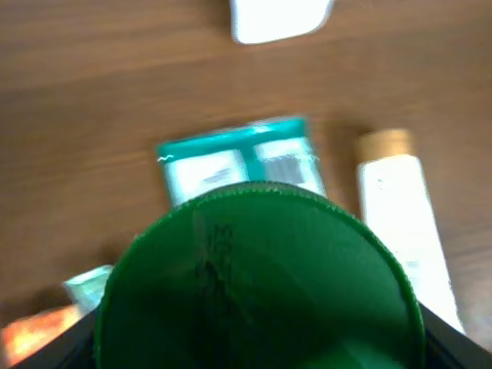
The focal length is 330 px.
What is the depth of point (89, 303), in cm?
25.1
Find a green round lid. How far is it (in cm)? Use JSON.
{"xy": [256, 283], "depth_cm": 6.5}
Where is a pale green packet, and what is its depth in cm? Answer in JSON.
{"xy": [261, 152], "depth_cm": 31.0}
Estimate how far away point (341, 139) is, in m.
0.341
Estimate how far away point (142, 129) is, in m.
0.314
